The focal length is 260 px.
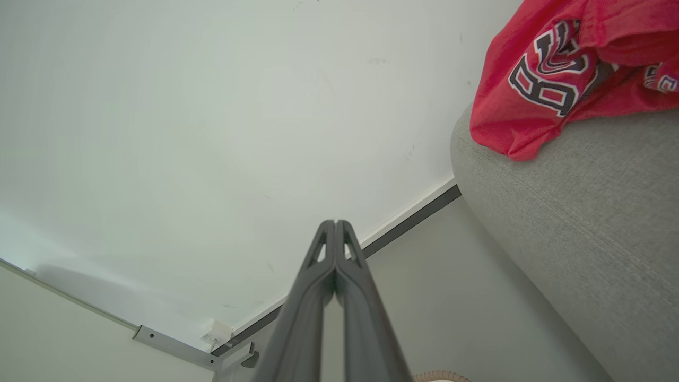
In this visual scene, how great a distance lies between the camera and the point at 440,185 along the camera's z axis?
28.30 inches

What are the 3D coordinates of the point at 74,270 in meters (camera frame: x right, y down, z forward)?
(-0.887, 0.197, 0.829)

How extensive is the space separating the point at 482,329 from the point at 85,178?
39.85 inches

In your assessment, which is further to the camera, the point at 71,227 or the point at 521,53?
the point at 71,227

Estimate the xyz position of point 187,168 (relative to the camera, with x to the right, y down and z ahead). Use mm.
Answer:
(-388, -111, 656)

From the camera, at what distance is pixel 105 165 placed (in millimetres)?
641

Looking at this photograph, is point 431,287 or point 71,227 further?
point 71,227

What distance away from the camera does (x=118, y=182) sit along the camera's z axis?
0.668 meters

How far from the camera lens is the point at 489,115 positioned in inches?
9.82

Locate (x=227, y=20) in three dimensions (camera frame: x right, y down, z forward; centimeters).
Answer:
(-21.7, -37.1, 49.2)

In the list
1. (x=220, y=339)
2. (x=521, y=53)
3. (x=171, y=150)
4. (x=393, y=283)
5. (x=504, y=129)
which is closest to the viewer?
(x=521, y=53)

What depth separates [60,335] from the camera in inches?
25.41

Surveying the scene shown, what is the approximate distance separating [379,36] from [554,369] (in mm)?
670

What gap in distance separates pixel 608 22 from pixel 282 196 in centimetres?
65.8

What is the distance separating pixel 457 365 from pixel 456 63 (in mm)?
623

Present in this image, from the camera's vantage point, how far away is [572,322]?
25.0cm

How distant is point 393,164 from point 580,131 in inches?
18.67

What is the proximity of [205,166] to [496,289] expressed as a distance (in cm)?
73.3

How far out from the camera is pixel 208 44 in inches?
20.16

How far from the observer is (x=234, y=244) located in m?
0.799

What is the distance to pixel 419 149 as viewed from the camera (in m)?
0.661

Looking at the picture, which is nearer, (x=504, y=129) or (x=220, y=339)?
(x=504, y=129)

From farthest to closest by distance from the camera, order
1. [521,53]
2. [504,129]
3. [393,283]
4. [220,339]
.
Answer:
[220,339] → [393,283] → [504,129] → [521,53]
